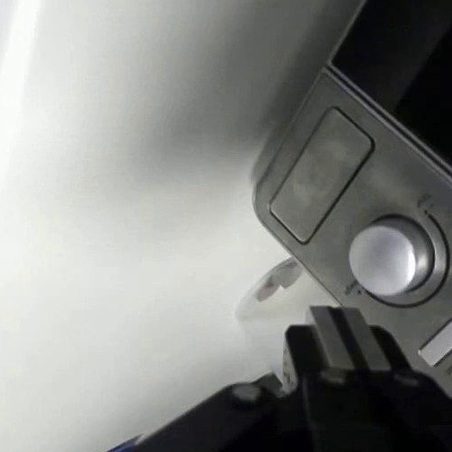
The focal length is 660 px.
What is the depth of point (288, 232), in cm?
31.1
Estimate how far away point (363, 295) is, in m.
0.288
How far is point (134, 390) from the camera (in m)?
0.482
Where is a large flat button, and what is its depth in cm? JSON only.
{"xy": [323, 176], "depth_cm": 28.9}
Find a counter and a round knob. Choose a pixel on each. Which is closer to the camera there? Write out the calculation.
Counter: at (54, 310), depth ~ 32.1 cm
Round knob: at (391, 259), depth ~ 26.4 cm
Compare the depths: 26.4 < 32.1
Closer: round knob
